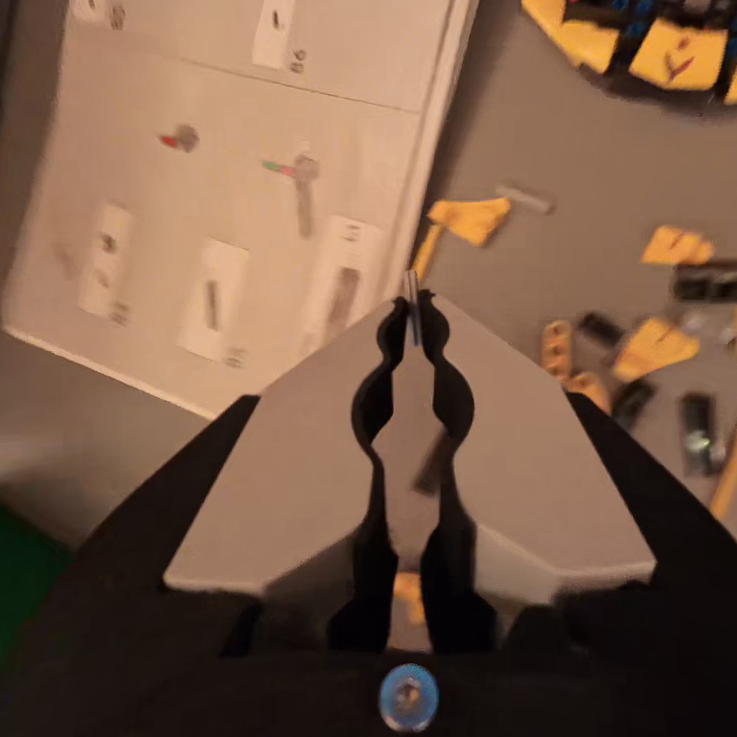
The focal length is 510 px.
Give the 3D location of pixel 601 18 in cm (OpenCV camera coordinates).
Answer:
(8.4, -12.6, 16.7)

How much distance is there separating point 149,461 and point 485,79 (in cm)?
23.6

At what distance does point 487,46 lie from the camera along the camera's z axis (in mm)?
199

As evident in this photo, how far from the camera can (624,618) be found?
5.9 cm

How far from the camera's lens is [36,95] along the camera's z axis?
0.270 meters

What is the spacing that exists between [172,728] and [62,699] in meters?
0.015

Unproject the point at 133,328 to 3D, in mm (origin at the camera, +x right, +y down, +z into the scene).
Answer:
(-112, -21, 259)

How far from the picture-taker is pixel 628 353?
0.612 ft

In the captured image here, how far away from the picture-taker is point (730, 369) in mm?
180

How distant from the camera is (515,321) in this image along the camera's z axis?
20.4 cm

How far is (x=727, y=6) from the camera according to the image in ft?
0.491

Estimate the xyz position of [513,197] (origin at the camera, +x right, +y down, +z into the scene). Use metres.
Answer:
(0.060, -0.070, 0.197)

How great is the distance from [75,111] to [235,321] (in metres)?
0.132

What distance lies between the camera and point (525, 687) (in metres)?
0.051

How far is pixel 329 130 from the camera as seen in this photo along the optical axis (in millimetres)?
214
